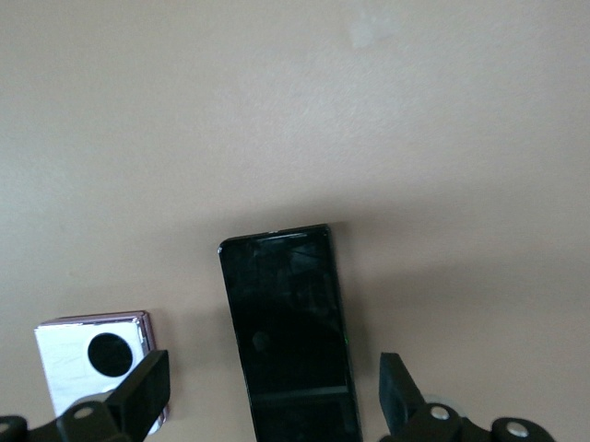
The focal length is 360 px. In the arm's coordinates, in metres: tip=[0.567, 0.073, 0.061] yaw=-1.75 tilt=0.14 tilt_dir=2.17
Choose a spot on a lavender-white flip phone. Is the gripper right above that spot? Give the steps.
Lavender-white flip phone: at (93, 364)
Going straight down, the gripper lands at: (290, 309)
Gap right in the image: about -0.136 m
Gap up in the image: about -0.042 m
Image right, in the arm's axes = (cos(yaw), sin(yaw)) = (cos(-1.75), sin(-1.75)) = (-0.178, -0.984)
Image up, in the arm's axes = (-sin(yaw), cos(yaw)) = (0.984, -0.178)
Move = gap right * image right + gap up * image up = -0.136 * (-0.178, -0.984) + (-0.042) * (0.984, -0.178) = (-0.017, 0.141) m
Goal = tip + move = (0.567, 0.073) + (-0.017, 0.141) = (0.550, 0.214) m
Length of the move = sqrt((-0.017)^2 + 0.141^2) = 0.142 m
Lined up (within 0.02 m)? 0.142 >= 0.02, so no
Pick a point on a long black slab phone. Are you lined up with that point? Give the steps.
Long black slab phone: at (290, 331)
Going straight down, the gripper lands at: (290, 309)
Gap right in the image: about 0.001 m
Gap up in the image: about -0.014 m
Image right, in the arm's axes = (cos(yaw), sin(yaw)) = (cos(-1.75), sin(-1.75)) = (-0.178, -0.984)
Image up, in the arm's axes = (-sin(yaw), cos(yaw)) = (0.984, -0.178)
Move = gap right * image right + gap up * image up = 0.001 * (-0.178, -0.984) + (-0.014) * (0.984, -0.178) = (-0.014, 0.002) m
Goal = tip + move = (0.567, 0.073) + (-0.014, 0.002) = (0.553, 0.075) m
Length of the move = sqrt((-0.014)^2 + 0.002^2) = 0.014 m
Lined up (within 0.02 m)? 0.014 < 0.02, so yes
